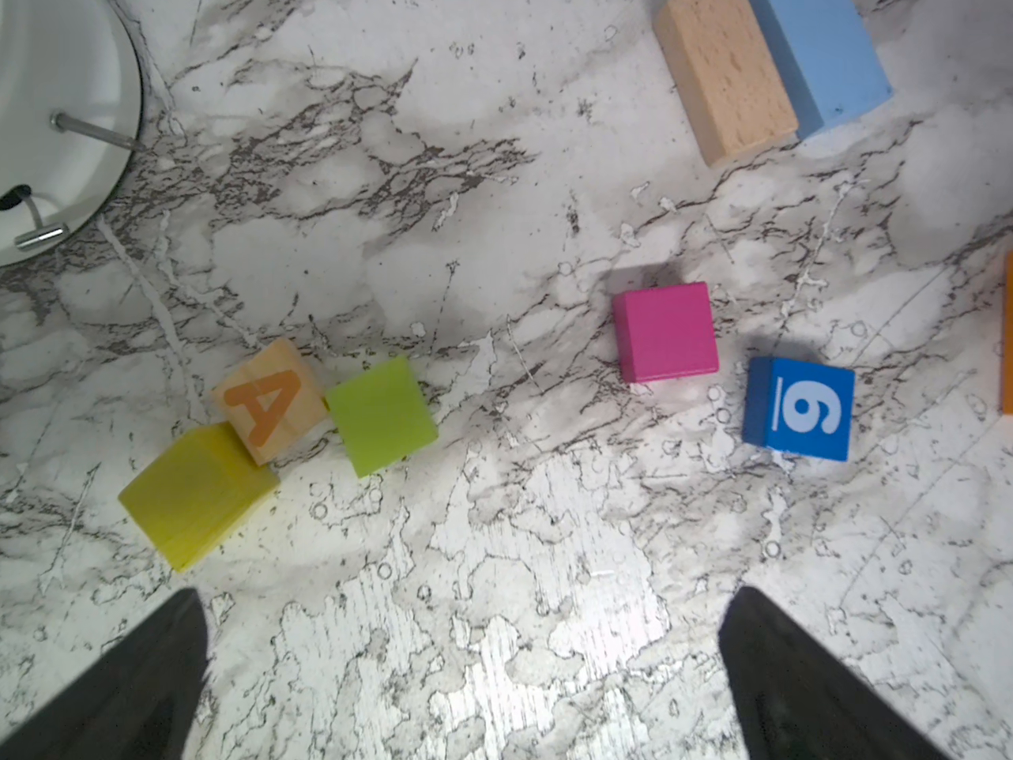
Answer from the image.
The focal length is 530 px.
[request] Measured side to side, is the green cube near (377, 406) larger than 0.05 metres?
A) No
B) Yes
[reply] A)
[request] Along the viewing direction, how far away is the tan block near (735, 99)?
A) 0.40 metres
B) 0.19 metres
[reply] B)
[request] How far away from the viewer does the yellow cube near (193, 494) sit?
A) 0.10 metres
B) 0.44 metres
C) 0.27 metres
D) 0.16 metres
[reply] D)
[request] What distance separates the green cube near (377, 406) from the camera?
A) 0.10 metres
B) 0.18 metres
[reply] B)
